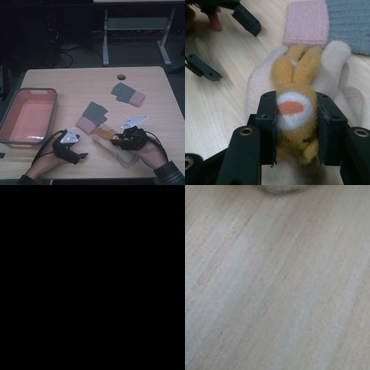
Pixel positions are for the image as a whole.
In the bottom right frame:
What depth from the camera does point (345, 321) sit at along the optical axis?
110 mm

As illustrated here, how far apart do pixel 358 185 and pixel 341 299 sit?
4.7cm

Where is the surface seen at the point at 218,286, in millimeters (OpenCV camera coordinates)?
(-19, 3, 113)

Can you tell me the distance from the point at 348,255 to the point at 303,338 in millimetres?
33

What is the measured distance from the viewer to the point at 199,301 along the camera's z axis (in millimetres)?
111

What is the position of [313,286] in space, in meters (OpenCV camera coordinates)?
(0.011, 0.003, 0.115)

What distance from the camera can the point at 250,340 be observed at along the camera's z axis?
0.347 ft

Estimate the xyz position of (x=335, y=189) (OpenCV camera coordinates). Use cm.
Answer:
(2.1, -3.2, 13.4)

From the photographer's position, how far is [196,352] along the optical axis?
103mm

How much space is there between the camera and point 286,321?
109 mm

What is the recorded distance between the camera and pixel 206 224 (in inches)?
4.88

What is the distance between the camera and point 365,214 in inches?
5.10

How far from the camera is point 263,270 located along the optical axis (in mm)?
117

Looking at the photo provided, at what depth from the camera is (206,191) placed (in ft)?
0.429
